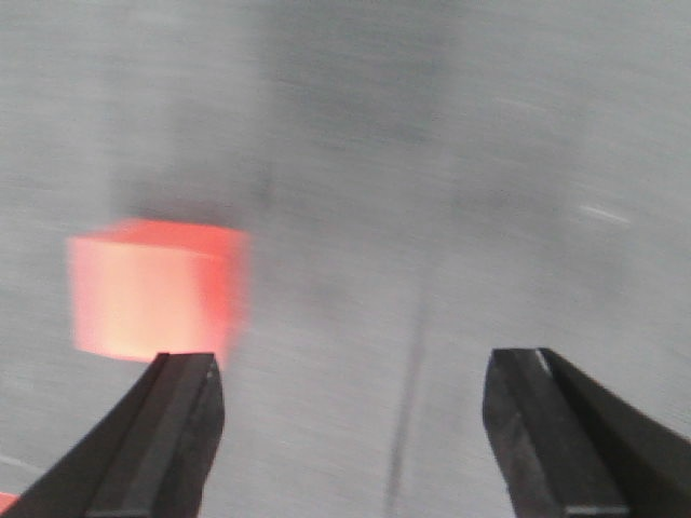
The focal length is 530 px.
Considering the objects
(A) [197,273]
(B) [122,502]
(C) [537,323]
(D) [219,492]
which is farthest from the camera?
(D) [219,492]

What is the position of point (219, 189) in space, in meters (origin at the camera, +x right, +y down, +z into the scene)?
(-0.041, -0.016, 0.171)

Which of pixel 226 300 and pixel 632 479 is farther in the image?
pixel 226 300

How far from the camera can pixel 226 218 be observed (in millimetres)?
173

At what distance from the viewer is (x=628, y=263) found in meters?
0.16

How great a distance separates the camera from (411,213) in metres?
0.17

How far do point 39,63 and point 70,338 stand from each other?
0.303ft

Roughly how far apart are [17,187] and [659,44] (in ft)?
0.66

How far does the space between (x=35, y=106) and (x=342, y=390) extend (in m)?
0.14

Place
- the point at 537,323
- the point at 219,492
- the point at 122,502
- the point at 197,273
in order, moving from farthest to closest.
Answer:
the point at 219,492 > the point at 537,323 > the point at 197,273 > the point at 122,502

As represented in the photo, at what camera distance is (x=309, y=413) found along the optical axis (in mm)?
186

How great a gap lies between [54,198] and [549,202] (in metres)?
0.16

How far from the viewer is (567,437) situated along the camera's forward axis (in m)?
0.09

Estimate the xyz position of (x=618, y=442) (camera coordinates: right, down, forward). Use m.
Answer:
(0.040, 0.030, 0.080)

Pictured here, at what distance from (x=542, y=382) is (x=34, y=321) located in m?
0.17

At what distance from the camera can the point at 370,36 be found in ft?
0.51

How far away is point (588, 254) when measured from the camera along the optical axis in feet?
0.54

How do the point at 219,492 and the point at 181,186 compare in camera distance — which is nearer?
the point at 181,186

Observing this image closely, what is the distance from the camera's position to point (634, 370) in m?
0.17

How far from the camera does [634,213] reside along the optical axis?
6.33 inches

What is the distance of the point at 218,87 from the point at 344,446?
0.13m

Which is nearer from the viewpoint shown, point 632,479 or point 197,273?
point 632,479

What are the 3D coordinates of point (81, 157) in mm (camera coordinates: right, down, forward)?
(-86, -27, 172)
